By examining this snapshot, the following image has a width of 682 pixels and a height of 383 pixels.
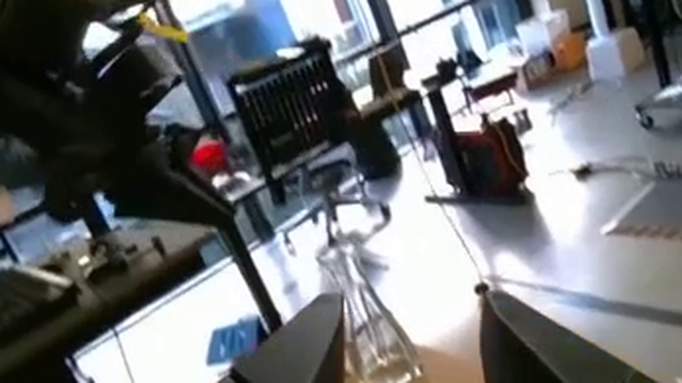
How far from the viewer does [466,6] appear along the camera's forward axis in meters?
5.239

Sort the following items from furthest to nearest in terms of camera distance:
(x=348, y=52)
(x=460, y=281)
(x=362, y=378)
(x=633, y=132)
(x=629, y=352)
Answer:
(x=348, y=52) > (x=633, y=132) > (x=460, y=281) > (x=629, y=352) > (x=362, y=378)

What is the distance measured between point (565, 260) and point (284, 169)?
119.9 centimetres

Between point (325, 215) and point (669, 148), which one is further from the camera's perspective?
point (325, 215)

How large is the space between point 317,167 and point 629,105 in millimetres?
2017

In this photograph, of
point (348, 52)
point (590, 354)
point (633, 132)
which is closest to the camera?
point (590, 354)

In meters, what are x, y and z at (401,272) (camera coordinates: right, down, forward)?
(0.296, 0.389, 3.062)

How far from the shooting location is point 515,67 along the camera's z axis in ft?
16.323

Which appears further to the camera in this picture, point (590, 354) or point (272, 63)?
point (272, 63)

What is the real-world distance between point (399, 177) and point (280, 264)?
1.102 meters

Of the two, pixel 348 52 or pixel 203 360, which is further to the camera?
pixel 348 52

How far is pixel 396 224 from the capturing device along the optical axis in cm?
364.2

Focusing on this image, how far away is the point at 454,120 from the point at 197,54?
1.621 m

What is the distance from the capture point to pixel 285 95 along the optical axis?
2445 mm

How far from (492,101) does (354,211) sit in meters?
1.313

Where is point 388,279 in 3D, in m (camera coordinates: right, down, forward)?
(0.229, 0.425, 3.051)

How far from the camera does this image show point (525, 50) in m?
5.371

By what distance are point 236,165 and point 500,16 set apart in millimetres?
3550

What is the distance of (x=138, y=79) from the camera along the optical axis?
46.6 cm

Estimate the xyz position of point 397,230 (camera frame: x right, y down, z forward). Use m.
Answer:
(0.319, 0.220, 3.537)

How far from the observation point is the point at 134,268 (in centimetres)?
118.2

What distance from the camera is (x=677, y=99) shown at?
3.321 m

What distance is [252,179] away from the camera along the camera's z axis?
2524mm
